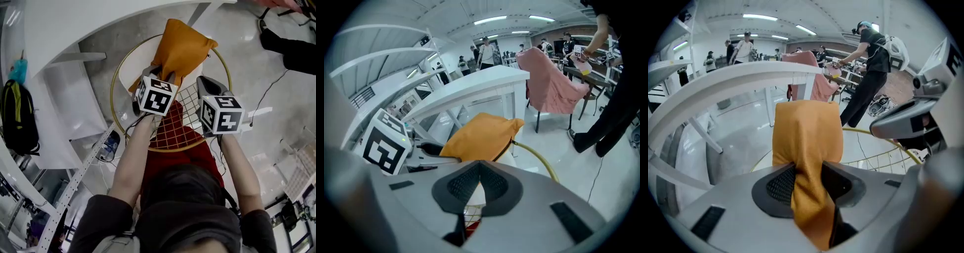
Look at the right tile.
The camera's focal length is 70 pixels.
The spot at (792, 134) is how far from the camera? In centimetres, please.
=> It's roughly 9.5 centimetres from the lens.
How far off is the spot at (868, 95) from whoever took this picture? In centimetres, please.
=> Somewhere near 75.8 centimetres.
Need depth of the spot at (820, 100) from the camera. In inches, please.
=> Approximately 37.9 inches.
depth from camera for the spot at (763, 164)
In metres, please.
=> Depth: 0.248 metres.
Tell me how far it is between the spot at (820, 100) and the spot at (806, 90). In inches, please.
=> My estimate is 27.0 inches.
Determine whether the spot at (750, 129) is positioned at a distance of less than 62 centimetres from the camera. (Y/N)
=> N
